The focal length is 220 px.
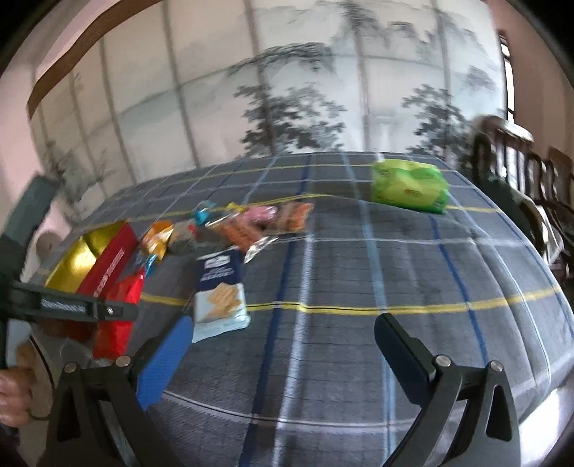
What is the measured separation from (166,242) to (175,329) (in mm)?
268

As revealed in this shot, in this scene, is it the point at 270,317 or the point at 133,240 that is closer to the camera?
the point at 270,317

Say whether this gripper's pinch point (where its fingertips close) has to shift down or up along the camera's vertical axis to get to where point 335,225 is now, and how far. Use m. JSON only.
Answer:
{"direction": "up", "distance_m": 0.070}

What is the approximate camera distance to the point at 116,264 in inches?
11.42

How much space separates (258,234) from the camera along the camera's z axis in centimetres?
29.4

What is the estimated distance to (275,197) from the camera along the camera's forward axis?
412mm

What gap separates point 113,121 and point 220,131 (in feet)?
2.635

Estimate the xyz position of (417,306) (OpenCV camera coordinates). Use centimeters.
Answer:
(13.6, 5.9, 18.7)

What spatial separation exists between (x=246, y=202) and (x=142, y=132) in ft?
3.900

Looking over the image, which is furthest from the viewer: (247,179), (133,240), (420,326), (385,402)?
(247,179)

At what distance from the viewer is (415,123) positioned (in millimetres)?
881

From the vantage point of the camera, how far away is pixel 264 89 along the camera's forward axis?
2.865 ft

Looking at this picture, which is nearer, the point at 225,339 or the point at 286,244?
the point at 225,339

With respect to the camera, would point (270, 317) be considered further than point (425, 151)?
No

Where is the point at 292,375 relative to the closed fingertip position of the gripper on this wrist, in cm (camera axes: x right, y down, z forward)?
(0.7, 6.6, 2.8)

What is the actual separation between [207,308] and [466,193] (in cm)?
53.8

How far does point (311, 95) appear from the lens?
88.4 cm

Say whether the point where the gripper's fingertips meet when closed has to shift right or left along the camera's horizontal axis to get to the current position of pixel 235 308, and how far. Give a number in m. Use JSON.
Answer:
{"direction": "left", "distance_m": 0.046}

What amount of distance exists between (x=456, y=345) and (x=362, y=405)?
106mm

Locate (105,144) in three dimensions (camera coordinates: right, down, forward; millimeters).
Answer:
(-1261, -741, 1060)

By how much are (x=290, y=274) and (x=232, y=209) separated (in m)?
0.171

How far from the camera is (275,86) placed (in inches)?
33.90

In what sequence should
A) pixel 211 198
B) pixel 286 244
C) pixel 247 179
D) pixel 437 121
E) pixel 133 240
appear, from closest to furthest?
pixel 286 244, pixel 133 240, pixel 211 198, pixel 247 179, pixel 437 121

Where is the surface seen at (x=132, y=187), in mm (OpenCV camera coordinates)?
(-642, -261, 764)

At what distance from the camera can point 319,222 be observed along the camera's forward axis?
322 millimetres

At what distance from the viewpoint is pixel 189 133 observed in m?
1.074

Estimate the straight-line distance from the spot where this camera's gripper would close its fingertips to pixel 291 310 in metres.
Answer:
0.085
